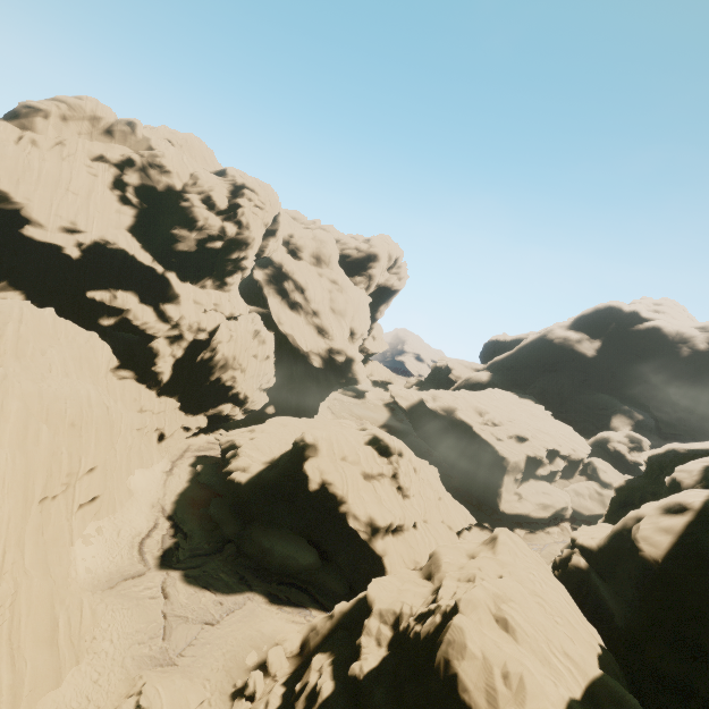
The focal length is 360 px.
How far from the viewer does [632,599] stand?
78.7 feet

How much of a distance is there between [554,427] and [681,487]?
39960 mm

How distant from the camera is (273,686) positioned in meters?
20.0

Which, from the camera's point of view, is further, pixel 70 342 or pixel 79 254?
pixel 79 254

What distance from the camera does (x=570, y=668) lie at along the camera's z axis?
15.0 meters

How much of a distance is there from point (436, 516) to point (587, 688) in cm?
2479

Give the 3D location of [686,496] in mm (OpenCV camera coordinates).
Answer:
(22011, 9410, 24029)

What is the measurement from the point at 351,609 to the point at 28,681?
53.0ft

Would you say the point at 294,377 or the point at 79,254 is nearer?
the point at 79,254

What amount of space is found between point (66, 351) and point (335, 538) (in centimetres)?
3184

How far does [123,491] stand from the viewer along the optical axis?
1328 inches

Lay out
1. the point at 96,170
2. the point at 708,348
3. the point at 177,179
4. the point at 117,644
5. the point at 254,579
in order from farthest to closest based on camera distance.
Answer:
the point at 708,348 > the point at 177,179 > the point at 96,170 > the point at 254,579 > the point at 117,644

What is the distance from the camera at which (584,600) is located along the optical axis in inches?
1017

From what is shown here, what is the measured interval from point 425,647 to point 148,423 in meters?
36.6

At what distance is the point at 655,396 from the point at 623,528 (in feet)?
234

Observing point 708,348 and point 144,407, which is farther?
point 708,348

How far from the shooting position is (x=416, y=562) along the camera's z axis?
3202cm

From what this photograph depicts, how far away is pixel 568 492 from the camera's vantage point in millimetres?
57184

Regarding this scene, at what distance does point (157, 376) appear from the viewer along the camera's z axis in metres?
45.2

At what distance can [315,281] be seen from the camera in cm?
7697

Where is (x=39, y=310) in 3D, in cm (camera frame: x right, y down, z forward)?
(-3174, -443, 3653)

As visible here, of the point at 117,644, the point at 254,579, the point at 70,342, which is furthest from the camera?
the point at 70,342

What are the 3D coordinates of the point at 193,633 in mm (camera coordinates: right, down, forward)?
(-10359, 17920, 23268)
